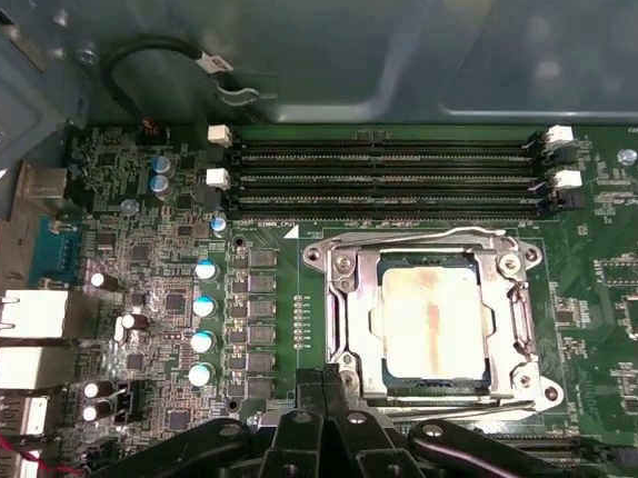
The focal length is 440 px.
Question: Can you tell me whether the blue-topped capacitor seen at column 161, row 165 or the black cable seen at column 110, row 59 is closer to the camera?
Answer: black cable

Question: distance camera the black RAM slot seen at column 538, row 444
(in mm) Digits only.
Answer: 167

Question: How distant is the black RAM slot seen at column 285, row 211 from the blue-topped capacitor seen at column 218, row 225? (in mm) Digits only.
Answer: 29

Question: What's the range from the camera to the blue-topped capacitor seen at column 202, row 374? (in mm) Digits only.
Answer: 169

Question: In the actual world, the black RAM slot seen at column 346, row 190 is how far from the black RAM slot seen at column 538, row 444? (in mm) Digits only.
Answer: 125

